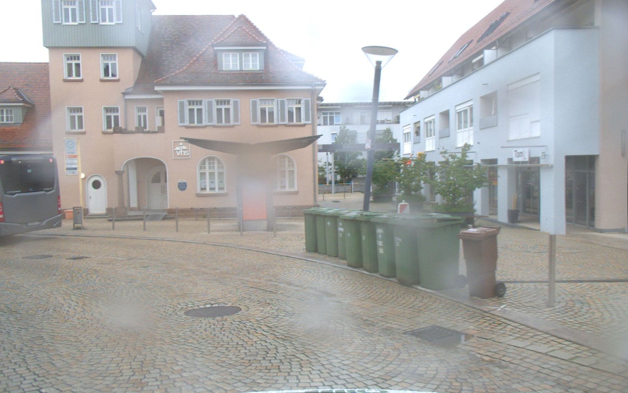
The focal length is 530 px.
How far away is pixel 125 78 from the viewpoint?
31983mm

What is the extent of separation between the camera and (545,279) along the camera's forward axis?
9084 mm

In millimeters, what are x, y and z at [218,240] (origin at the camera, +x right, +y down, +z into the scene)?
(-3283, 1465, 17123)

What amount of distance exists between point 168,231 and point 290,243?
319 inches

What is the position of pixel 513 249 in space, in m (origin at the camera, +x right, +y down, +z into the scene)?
(5.22, 1.43, 14.19)

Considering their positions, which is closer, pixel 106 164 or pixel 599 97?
pixel 599 97

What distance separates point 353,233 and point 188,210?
2064cm

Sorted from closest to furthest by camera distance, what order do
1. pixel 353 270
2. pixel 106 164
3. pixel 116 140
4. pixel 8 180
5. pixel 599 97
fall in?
pixel 353 270
pixel 8 180
pixel 599 97
pixel 116 140
pixel 106 164

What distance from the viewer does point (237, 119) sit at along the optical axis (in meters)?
29.8

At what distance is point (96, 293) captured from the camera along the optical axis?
30.4 ft

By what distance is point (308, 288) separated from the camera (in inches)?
370

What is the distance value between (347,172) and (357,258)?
63.3 m

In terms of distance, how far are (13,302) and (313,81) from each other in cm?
2315

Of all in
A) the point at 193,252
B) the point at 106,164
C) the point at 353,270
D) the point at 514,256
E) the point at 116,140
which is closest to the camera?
the point at 353,270

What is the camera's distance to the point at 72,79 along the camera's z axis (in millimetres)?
33419

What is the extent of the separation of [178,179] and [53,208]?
1017 centimetres

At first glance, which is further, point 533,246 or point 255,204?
point 255,204

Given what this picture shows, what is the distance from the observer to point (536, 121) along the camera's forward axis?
2171 centimetres

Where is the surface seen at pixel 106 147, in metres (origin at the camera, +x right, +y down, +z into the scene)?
(-12.92, -2.66, 32.06)

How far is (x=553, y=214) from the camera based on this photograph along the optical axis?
20.3 meters

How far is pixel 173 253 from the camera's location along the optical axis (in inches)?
605

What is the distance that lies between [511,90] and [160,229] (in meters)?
16.8

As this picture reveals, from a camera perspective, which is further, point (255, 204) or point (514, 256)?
point (255, 204)
